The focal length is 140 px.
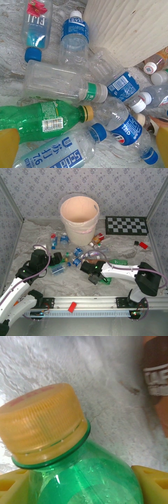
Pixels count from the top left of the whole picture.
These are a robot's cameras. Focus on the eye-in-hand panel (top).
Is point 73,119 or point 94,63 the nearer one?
point 73,119

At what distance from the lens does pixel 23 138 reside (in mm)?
194

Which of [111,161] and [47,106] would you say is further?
[111,161]

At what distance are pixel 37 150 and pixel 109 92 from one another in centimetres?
18.0

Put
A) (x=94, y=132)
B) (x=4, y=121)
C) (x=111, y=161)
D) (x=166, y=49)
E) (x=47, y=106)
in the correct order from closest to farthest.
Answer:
1. (x=4, y=121)
2. (x=47, y=106)
3. (x=94, y=132)
4. (x=111, y=161)
5. (x=166, y=49)

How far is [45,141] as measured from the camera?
0.789ft

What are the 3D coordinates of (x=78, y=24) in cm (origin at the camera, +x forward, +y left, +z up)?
(29.5, 1.2, 12.8)

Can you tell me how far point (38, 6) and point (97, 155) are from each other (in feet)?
1.095

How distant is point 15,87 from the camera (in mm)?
261

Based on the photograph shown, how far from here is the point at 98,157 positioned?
268 millimetres

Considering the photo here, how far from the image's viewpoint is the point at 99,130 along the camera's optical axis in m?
0.247

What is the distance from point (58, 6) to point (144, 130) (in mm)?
379

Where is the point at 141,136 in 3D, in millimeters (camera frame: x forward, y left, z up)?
(266, -112, -102)

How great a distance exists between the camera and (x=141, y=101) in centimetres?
30.0

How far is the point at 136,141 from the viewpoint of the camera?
0.828 feet

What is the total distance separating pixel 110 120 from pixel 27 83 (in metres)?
0.154

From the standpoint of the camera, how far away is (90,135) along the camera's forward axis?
0.234m
